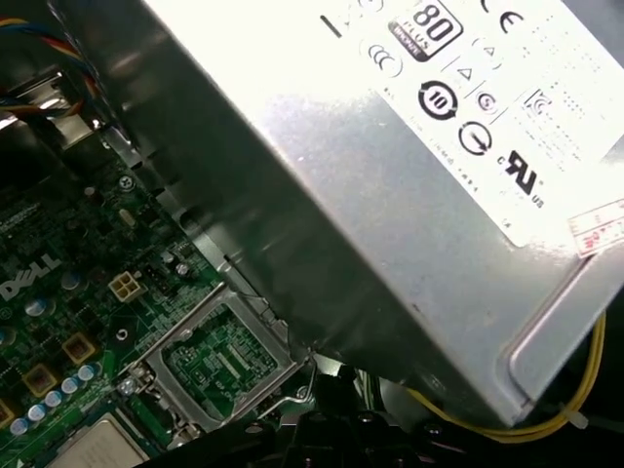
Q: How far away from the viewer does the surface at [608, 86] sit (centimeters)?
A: Close to 6.8 centimeters.
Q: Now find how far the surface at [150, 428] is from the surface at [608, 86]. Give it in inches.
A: Just about 7.5 inches.
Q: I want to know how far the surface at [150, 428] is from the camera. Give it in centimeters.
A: The camera is 16.5 centimeters from the surface at [150, 428].
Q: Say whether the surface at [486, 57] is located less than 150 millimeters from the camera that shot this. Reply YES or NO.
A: YES
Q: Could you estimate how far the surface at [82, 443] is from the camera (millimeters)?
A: It's roughly 154 millimeters from the lens.
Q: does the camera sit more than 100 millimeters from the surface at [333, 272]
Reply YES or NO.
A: NO
